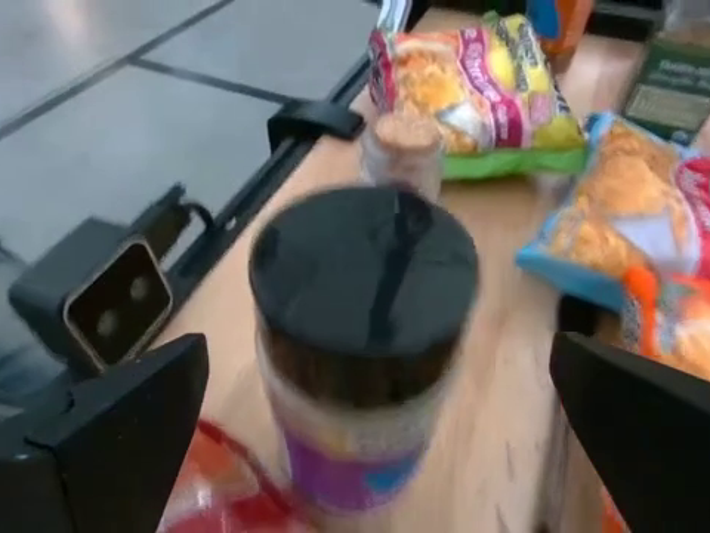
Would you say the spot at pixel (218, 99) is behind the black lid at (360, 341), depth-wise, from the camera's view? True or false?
True
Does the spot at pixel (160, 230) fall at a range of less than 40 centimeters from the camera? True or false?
True
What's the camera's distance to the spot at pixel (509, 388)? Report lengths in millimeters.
Approx. 198 millimeters
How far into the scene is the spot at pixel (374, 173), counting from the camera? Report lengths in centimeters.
Approx. 22.4 centimeters
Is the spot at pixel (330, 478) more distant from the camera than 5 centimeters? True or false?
True
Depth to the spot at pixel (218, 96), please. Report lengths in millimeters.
Approx. 1990 millimeters
